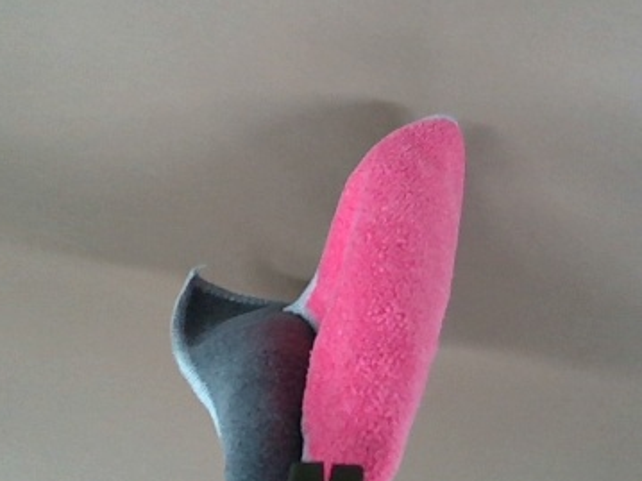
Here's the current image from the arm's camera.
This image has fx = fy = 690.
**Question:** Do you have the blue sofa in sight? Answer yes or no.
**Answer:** No.

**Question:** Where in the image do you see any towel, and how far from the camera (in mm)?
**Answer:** column 390, row 313, 204 millimetres

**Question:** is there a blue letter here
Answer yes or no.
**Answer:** No.

